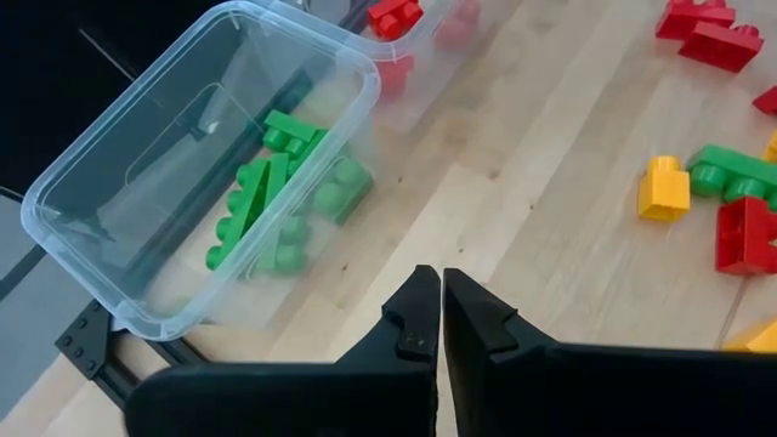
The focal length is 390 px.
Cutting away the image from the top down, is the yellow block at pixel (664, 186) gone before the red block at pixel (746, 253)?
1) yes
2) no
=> 1) yes
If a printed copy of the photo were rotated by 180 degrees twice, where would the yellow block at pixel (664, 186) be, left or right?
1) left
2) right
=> 2) right
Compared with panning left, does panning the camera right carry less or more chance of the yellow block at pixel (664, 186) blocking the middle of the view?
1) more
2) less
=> 1) more
